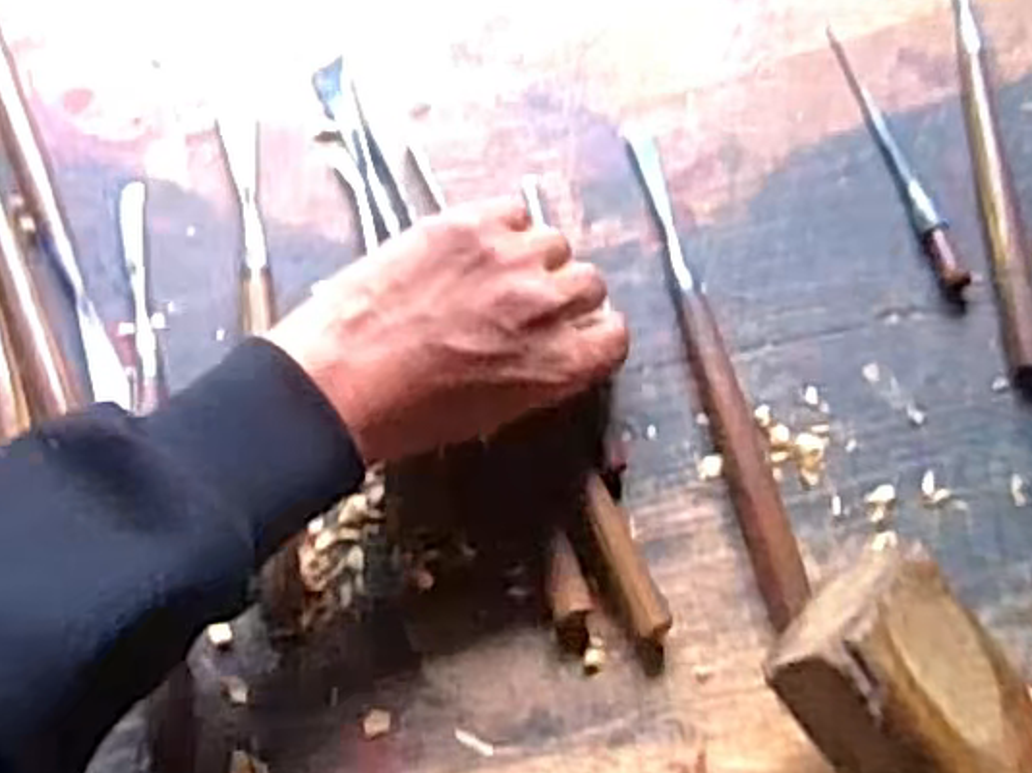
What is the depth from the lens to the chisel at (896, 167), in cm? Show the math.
Opposite edges: (836, 35), (963, 308)
Real size parallel to the image plane ≈ 14.8 cm
Apparent size = √((963 − 836)² + (308 − 35)²) = 301 px
Focal length ≈ 1230 px
Distance = focal length × real size / apparent size = 1230 × 14.8 / 301 = 60.5 cm
